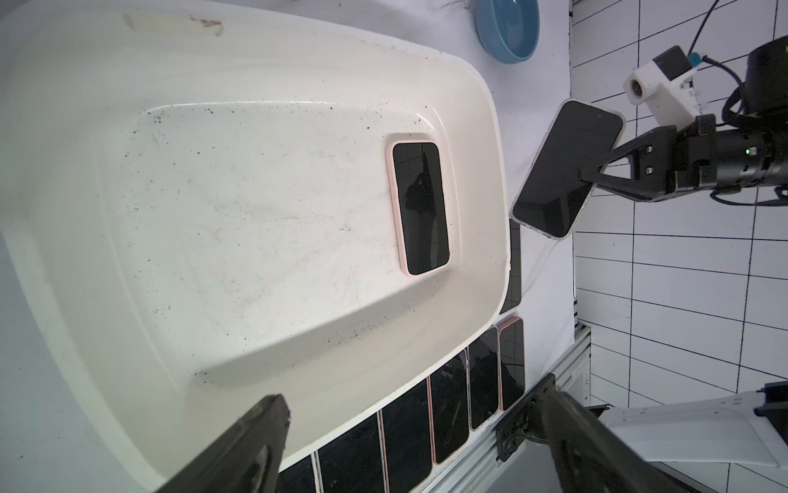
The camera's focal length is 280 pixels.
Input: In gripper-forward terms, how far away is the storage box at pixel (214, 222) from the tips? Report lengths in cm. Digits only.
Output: 14.3
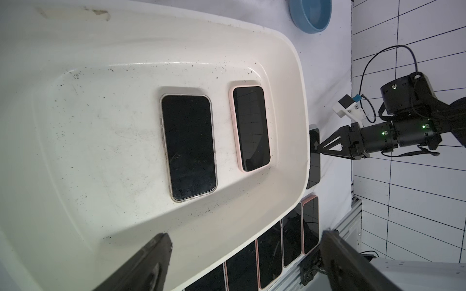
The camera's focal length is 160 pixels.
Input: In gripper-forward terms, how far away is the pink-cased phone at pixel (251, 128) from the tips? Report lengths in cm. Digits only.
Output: 22.7
